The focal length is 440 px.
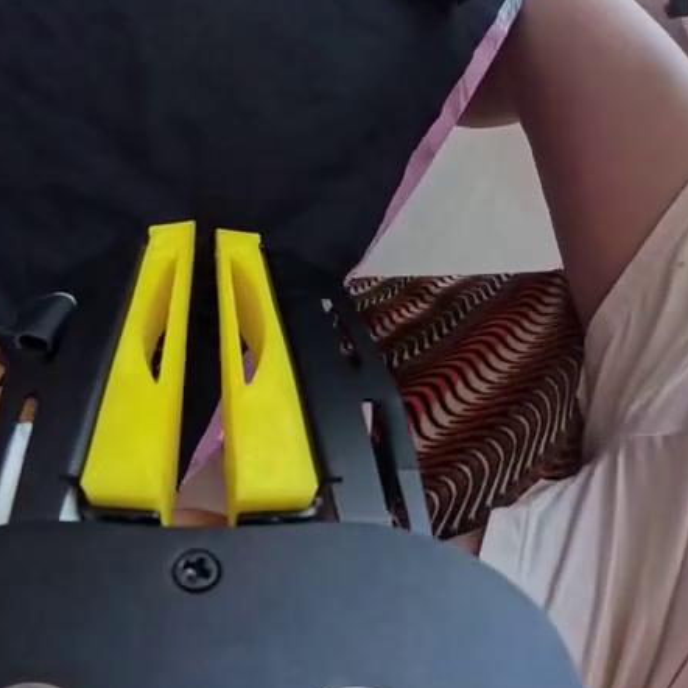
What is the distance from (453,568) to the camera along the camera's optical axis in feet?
0.202

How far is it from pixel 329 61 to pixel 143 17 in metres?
0.108

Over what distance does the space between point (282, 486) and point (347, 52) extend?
24.3 centimetres

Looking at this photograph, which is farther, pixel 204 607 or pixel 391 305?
pixel 391 305

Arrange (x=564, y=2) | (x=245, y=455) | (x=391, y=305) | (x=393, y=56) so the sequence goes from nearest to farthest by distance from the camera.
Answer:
(x=245, y=455) < (x=393, y=56) < (x=564, y=2) < (x=391, y=305)

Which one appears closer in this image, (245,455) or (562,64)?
(245,455)

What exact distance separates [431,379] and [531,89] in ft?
1.021

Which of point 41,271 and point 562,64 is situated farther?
point 562,64

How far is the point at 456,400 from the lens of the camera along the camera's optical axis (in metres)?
0.392

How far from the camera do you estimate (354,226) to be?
0.793ft

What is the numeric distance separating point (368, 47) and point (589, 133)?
24.3 cm

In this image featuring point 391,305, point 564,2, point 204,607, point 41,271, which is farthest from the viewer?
point 391,305

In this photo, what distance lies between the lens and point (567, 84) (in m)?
0.355

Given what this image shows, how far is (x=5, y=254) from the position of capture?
0.150m

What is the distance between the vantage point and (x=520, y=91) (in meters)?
0.422

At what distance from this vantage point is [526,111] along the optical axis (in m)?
0.428

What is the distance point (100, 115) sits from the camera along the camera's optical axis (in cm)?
16.1

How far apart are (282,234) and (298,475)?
0.165 meters

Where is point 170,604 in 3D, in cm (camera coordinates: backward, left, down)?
(-4.9, 1.9, 3.4)

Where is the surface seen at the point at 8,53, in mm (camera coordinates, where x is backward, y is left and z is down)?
(-131, 153, -131)

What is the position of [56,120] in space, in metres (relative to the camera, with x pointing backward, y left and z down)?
(-0.151, 0.129, -0.098)

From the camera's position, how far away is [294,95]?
0.683ft

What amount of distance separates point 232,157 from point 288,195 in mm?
35
